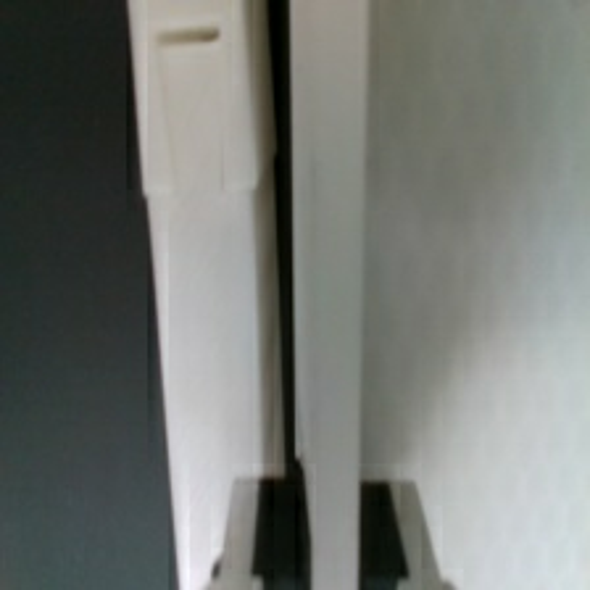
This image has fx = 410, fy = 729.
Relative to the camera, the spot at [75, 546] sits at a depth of 0.13 m.
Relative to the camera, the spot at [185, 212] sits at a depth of 0.08 m.
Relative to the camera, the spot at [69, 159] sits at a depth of 0.11 m.
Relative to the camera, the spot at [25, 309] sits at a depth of 0.12 m.
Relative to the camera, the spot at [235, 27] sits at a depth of 0.08 m.
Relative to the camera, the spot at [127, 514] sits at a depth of 0.13 m.
